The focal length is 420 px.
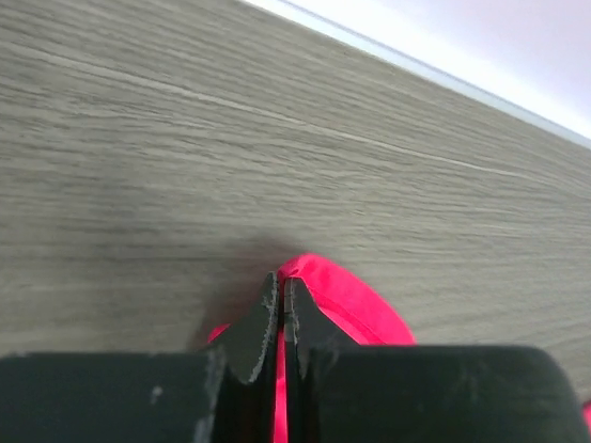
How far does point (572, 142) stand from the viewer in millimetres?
332

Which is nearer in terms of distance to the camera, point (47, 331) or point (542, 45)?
point (47, 331)

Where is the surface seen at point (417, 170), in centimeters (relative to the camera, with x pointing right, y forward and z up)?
(6.4, 22.2, 2.7)

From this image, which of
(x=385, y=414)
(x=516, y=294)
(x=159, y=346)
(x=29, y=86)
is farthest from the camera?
(x=516, y=294)

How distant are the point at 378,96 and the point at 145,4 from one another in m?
0.112

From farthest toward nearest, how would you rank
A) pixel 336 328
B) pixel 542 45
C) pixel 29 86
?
pixel 542 45 > pixel 29 86 > pixel 336 328

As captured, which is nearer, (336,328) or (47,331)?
(336,328)

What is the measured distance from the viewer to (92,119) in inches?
5.24

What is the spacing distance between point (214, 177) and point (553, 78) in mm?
223

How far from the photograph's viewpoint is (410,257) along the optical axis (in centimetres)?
21.8

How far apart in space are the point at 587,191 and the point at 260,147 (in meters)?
0.311

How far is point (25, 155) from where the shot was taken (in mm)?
122

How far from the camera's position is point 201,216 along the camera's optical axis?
6.04 inches

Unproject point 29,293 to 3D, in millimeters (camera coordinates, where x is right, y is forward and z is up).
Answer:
(-79, 122, -21)

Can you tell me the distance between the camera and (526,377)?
32 mm

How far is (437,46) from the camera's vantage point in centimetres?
22.1

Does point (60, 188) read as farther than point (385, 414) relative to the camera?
Yes

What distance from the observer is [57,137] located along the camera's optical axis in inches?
5.01

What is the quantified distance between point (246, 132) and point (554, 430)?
0.149 metres

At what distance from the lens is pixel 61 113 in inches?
5.04

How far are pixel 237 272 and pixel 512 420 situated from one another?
136mm

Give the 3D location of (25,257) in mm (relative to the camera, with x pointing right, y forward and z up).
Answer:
(-79, 122, -11)

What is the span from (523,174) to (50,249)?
283 mm
